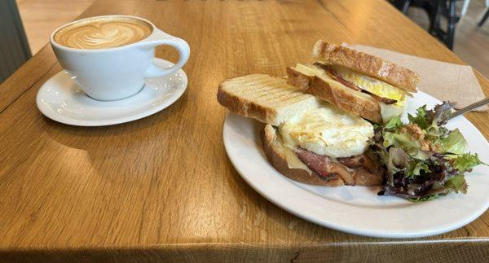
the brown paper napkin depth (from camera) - 63.1 cm
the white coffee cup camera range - 48.9 cm
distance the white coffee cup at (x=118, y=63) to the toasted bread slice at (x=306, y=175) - 21.6 cm
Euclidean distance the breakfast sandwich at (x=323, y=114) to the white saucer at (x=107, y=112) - 21.5 cm
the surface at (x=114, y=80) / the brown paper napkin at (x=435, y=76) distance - 39.4 cm
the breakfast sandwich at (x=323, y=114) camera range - 46.3 cm
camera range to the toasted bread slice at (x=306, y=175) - 41.6 cm
